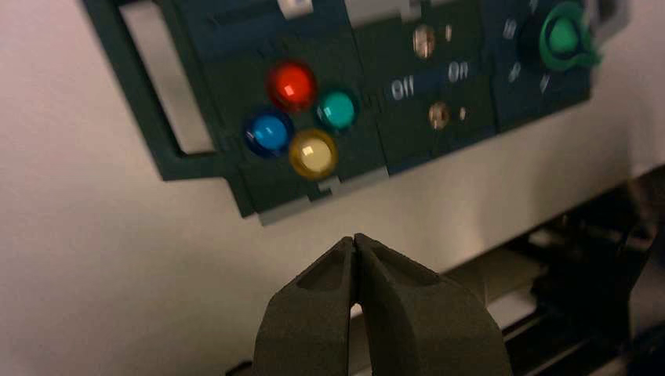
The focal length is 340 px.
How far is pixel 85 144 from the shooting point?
0.897 feet

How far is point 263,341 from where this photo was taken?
6.9 cm

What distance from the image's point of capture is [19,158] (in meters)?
0.263

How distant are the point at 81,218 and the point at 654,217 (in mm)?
556

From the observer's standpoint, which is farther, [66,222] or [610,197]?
[610,197]

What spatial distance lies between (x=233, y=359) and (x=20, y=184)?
218 mm

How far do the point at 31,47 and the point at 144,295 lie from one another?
219mm

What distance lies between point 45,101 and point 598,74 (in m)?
0.558

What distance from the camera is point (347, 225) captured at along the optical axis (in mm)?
352

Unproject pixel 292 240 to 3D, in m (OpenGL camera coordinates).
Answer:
(-0.039, -0.051, -0.339)

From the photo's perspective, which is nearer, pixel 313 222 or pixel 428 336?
pixel 428 336

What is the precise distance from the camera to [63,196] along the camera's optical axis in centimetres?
27.6

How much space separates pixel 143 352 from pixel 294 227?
0.609 ft

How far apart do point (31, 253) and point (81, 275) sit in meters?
0.041

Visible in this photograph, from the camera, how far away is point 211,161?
0.222 m

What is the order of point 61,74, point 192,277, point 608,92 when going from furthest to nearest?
point 608,92 > point 192,277 > point 61,74

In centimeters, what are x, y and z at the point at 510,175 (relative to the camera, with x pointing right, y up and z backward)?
(20.8, 1.6, -39.4)

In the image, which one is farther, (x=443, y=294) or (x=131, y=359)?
(x=131, y=359)

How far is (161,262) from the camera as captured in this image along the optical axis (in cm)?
30.9

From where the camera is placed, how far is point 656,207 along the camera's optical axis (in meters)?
0.352

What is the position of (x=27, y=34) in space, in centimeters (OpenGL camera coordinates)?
(-22.4, 11.4, -24.9)

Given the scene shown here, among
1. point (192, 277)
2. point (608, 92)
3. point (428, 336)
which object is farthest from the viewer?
point (608, 92)

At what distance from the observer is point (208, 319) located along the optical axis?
1.093 ft
